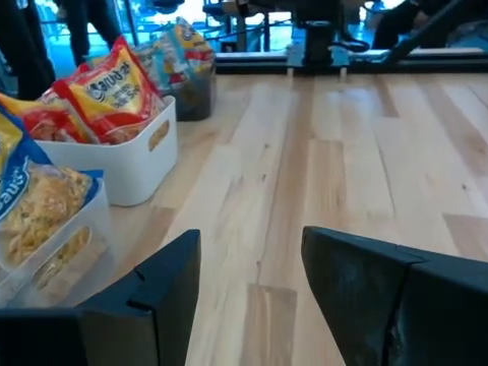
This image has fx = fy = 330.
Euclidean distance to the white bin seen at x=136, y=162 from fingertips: 25 cm
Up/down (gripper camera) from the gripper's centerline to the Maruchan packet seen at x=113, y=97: up
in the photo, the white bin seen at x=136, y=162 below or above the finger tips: above
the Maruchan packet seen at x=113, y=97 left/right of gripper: left
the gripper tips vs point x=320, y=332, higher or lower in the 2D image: higher
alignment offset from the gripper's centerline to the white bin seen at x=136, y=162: left: 10 cm, down: 4 cm
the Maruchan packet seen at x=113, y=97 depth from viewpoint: 34 cm
